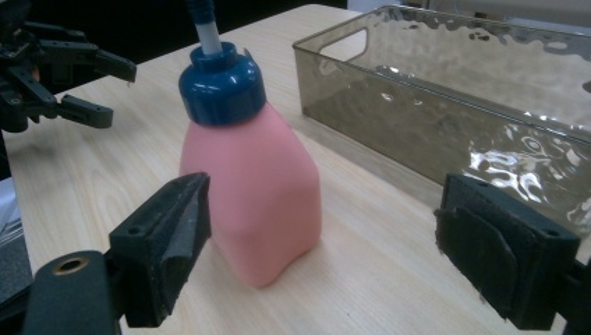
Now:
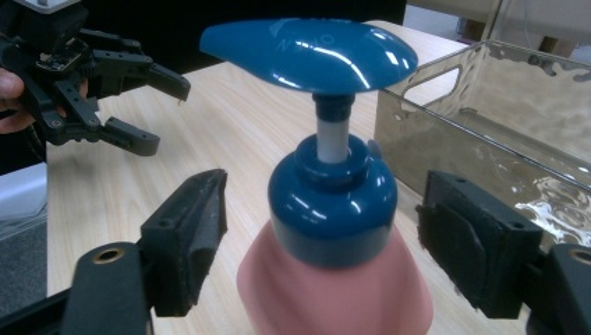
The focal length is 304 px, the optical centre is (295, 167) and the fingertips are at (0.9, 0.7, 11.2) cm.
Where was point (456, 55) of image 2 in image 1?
[359, 18]
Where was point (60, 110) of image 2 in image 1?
[17, 92]
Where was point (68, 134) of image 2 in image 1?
[27, 111]
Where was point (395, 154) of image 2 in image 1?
[324, 108]
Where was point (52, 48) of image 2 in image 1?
[2, 37]
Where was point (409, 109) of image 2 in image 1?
[325, 63]
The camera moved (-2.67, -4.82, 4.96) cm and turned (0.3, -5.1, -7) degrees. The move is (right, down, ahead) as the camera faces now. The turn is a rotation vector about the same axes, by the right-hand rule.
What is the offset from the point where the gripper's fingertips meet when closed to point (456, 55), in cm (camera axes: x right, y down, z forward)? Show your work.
Same point in image 1: (359, 18)
Lens distortion: small
Corrected for the turn = (359, 18) rotated by (-0.3, 5.1, 7) degrees = (406, 27)
Parallax in x = 406 - 456 = -50 px
Pixels from centre = 406 - 295 = 111 px
Depth = (focal length * move right - pixels from centre * move ahead) / parallax = (304 * (-2.67) - 111 * 4.96) / (-50) = (-811.68 - 550.56) / (-50) = -1362.24 / (-50) = 27.2 cm
Right of the camera ~ 14.6 cm
Down from the camera ~ -10.1 cm
From the fingertips = (right, down, depth) - fingertips = (14.6, -10.1, 27.2) - (0.9, 0.7, 11.2) = (13.7, -10.8, 16.0) cm
Is that point where the fingertips would close? no
